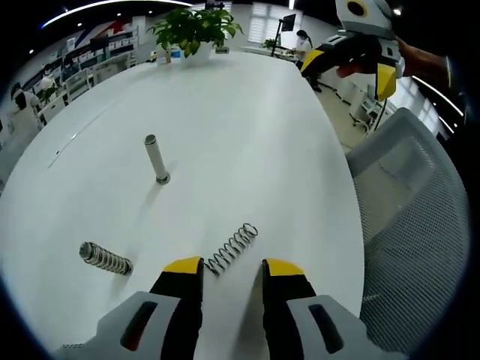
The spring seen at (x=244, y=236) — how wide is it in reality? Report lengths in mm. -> I'd say 16 mm.
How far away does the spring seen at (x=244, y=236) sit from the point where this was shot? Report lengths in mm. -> Its depth is about 137 mm.
